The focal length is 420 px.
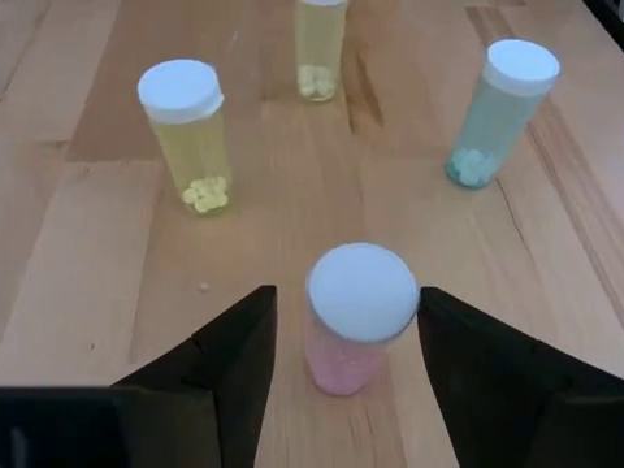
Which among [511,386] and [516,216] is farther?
[516,216]

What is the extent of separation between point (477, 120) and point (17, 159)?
0.696 feet

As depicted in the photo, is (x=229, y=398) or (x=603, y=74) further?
(x=603, y=74)

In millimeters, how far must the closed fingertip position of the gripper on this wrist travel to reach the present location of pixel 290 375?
52

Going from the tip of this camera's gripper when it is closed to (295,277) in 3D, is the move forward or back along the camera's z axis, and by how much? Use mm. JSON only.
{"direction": "forward", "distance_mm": 61}

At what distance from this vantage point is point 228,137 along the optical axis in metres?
0.214

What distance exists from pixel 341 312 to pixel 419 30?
0.244 m

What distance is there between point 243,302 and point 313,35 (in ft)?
0.500

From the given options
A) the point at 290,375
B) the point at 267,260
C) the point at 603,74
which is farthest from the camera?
the point at 603,74

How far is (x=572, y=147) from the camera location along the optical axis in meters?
0.219

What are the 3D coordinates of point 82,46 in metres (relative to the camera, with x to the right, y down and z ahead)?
(-0.140, -0.114, 0.254)

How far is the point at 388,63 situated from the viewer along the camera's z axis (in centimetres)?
25.5

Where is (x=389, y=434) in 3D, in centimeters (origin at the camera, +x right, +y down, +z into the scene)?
(2.6, 6.7, 13.9)

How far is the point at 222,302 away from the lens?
163mm

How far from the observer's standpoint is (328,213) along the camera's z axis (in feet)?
0.619

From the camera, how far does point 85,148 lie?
20.6 cm

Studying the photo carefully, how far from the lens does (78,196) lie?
18.9 centimetres

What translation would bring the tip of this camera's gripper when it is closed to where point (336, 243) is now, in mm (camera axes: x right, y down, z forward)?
(1, -16, 71)

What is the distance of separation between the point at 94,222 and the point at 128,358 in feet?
0.215

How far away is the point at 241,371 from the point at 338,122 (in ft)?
0.566

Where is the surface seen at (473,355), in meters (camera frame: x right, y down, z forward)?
(0.029, 0.022, 0.075)

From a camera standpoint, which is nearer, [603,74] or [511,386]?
[511,386]

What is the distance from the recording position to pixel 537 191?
201 millimetres

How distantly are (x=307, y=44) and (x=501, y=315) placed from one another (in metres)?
0.153

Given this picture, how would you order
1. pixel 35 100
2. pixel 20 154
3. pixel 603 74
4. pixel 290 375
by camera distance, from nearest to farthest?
pixel 290 375 < pixel 20 154 < pixel 35 100 < pixel 603 74

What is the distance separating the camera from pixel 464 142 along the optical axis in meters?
0.186

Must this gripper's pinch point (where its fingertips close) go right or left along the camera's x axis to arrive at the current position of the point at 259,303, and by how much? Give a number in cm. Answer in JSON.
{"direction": "left", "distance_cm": 2.1}
